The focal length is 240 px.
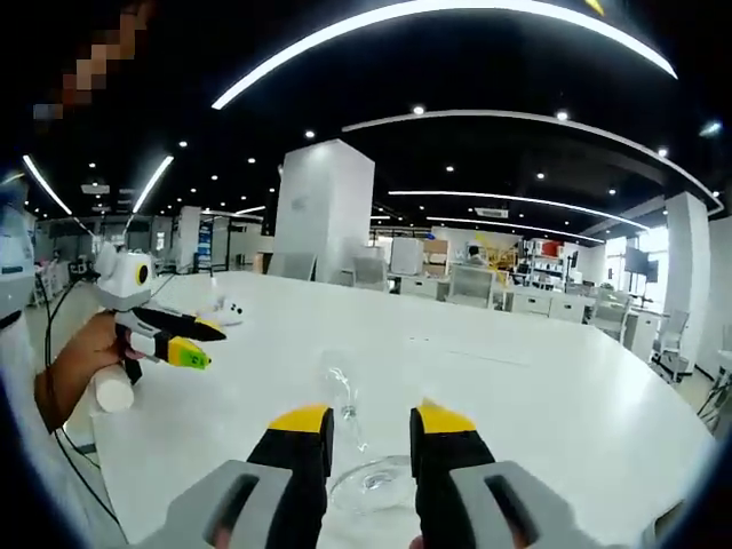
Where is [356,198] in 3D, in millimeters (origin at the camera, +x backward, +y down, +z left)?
(-3174, -1276, 174)

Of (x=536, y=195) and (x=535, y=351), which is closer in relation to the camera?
(x=535, y=351)

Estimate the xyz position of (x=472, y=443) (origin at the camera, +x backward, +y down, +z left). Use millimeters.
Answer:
(-68, 55, -37)

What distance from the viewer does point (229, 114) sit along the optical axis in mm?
2211

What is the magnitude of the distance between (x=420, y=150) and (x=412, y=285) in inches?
92.67

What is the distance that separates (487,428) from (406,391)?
0.447ft

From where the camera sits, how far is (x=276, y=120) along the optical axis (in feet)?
8.257

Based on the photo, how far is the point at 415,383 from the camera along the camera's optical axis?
366mm

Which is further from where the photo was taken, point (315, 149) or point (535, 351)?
point (315, 149)

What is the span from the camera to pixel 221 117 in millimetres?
2226

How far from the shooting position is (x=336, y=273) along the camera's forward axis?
3.052 m

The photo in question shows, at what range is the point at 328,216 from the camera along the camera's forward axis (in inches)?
109.81

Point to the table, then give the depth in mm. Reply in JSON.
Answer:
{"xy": [549, 378], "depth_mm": 358}

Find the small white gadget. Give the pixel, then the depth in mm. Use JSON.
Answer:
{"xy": [229, 310], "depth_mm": 537}

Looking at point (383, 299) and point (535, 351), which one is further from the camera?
point (383, 299)

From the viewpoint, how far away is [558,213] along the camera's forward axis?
165.25 inches

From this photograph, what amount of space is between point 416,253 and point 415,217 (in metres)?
2.706

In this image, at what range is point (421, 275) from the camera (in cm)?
274.0

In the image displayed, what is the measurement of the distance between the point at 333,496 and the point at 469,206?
5.620 meters
